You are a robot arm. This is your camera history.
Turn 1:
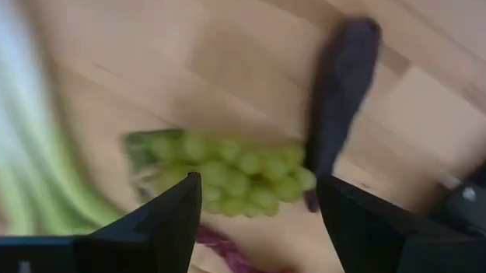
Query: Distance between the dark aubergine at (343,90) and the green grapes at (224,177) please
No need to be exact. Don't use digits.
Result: Ten centimetres
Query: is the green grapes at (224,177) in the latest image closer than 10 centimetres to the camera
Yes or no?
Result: No
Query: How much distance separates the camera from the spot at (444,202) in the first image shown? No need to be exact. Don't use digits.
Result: Twenty-two centimetres
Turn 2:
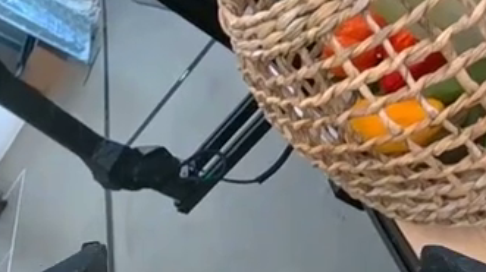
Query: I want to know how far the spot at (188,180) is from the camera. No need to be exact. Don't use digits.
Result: Seventy-two centimetres
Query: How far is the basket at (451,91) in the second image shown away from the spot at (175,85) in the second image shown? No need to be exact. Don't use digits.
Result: Two hundred eighty-seven centimetres
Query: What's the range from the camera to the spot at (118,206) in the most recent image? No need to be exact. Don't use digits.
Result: Three hundred two centimetres
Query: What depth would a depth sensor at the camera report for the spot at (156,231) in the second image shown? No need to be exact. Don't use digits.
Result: Two hundred fifty-four centimetres
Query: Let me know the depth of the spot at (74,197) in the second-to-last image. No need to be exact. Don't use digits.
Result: Twenty-one centimetres
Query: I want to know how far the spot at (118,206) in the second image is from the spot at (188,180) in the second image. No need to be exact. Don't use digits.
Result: Two hundred forty-four centimetres
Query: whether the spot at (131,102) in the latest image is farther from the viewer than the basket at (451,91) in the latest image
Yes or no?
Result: Yes
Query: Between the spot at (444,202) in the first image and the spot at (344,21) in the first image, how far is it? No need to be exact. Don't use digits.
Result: Eighteen centimetres
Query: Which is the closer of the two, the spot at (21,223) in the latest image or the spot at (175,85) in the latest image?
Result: The spot at (175,85) in the latest image
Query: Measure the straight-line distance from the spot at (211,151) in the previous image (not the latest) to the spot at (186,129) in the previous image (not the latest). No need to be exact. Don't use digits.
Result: Four centimetres
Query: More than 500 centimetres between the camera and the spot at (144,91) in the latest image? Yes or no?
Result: No
